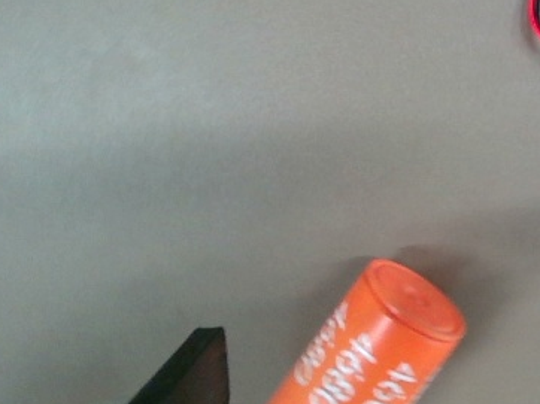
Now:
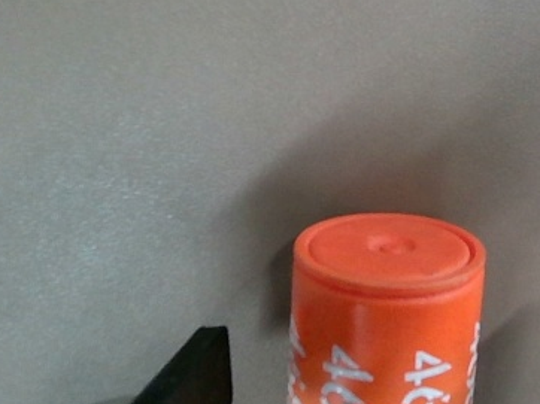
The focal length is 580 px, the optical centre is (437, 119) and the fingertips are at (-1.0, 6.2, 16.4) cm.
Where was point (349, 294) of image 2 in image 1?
[384, 309]
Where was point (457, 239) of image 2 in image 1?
[450, 315]
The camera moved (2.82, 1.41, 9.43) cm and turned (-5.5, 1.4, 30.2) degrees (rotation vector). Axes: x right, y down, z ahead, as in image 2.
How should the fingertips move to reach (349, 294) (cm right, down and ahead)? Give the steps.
In image 1: (384, 309)
Lens distortion: small
Corrected for the turn = (384, 309) rotated by (5.5, -1.4, -30.2) degrees = (458, 256)
Parallax in x = 458 - 349 = 109 px
Pixels from centre = 458 - 437 = 21 px
Depth = (focal length · move right - pixels from centre · move ahead) / parallax = (580 · 2.82 - 21 · 9.43) / 109 = (1635.6 - 198.03) / 109 = 1437.57 / 109 = 13.2 cm
Right of the camera = (x - centre x) · depth / focal length = (349 - 437) · 13.2 / 580 = -2.0 cm
Down from the camera = (y - centre y) · depth / focal length = (294 - 119) · 13.2 / 580 = 4.0 cm
From the fingertips = (right, down, depth) - fingertips = (-2.0, 4.0, 13.2) - (-1.0, 6.2, 16.4) = (-1.0, -2.2, -3.2) cm
Between the fingers? no
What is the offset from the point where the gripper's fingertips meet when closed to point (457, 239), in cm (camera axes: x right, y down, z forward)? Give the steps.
In image 1: (450, 315)
Lens distortion: small
Corrected for the turn = (450, 315) rotated by (5.5, -1.4, -30.2) degrees = (516, 229)
Parallax in x = 516 - 457 = 59 px
Pixels from centre = 516 - 437 = 79 px
Depth = (focal length · move right - pixels from centre · move ahead) / parallax = (580 · 2.82 - 79 · 9.43) / 59 = (1635.6 - 744.97) / 59 = 890.63 / 59 = 15.1 cm
Right of the camera = (x - centre x) · depth / focal length = (457 - 437) · 15.1 / 580 = 0.5 cm
Down from the camera = (y - centre y) · depth / focal length = (239 - 119) · 15.1 / 580 = 3.1 cm
From the fingertips = (right, down, depth) - fingertips = (0.5, 3.1, 15.1) - (-1.0, 6.2, 16.4) = (1.5, -3.1, -1.3) cm
Between the fingers? no
